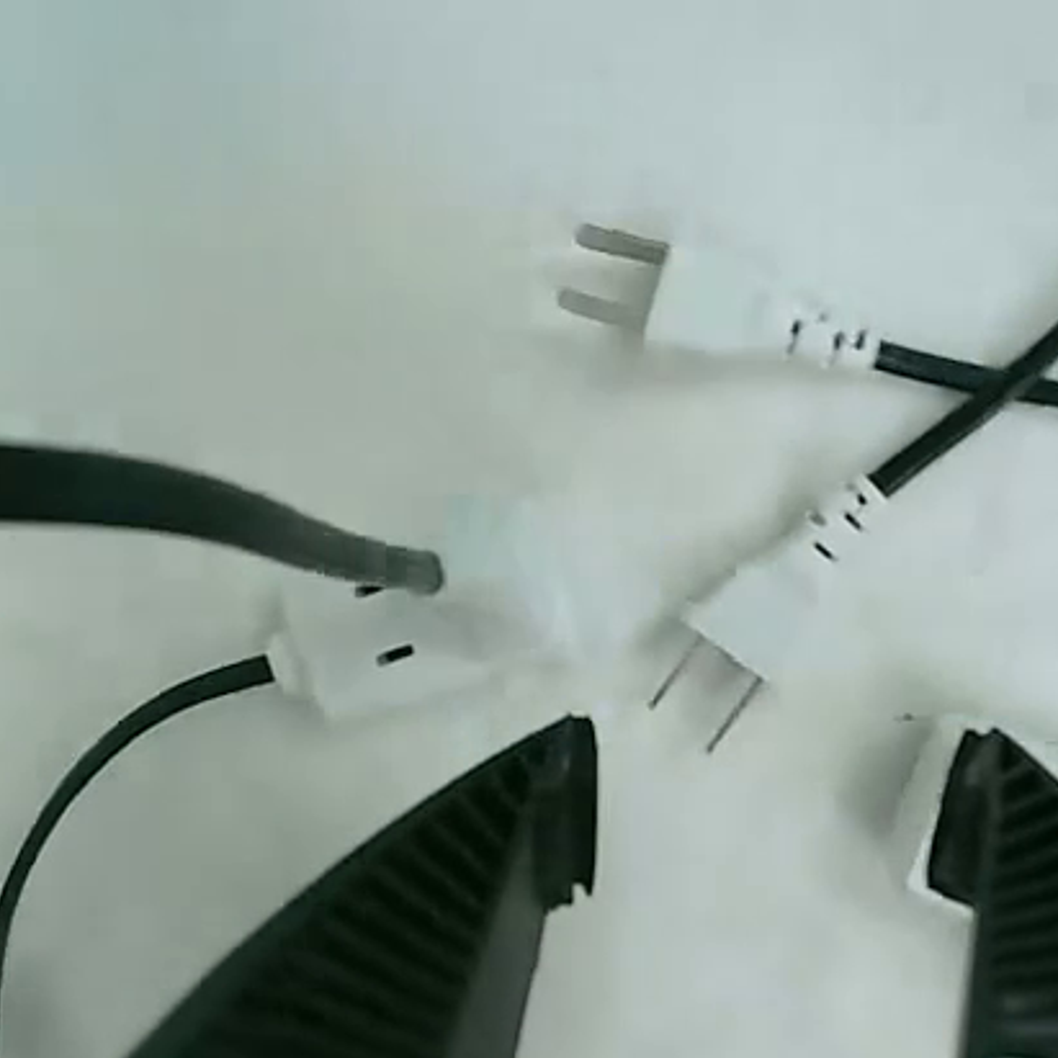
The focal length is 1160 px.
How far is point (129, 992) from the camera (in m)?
0.227
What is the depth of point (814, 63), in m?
0.200
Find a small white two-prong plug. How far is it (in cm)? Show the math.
Location: (701, 297)
Edges: (712, 352), (731, 254)
Size in the image = sqrt((731 - 712)^2 + (352 - 254)^2) = 100 px
True size: about 1.7 cm
Depth = focal length * true size / size in the image = 1160 * 1.7 / 100 = 19.7 cm
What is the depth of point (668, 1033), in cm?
21.5
